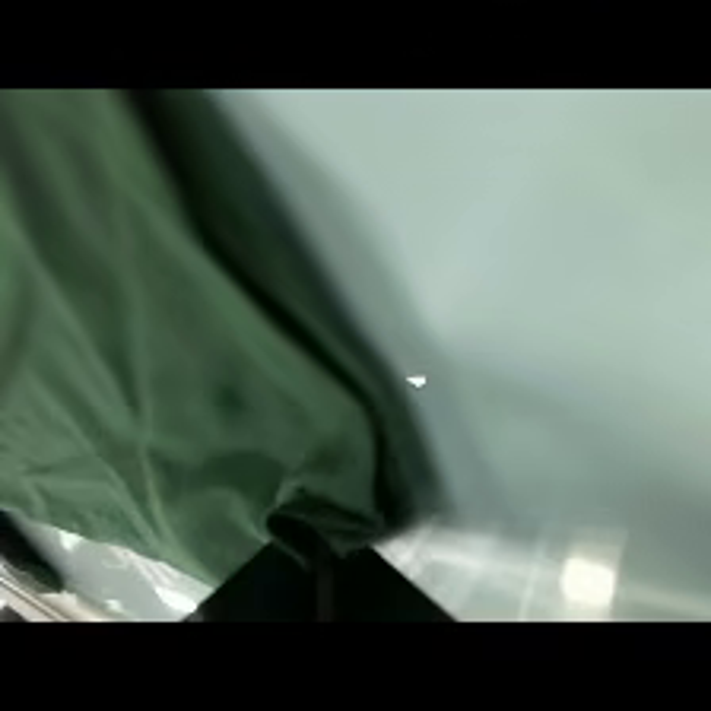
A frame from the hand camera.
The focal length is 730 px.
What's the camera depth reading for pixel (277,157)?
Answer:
11.7 cm or so.
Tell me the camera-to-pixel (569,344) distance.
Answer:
10.7 cm.
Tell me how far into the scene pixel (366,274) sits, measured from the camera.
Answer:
12.3 cm.
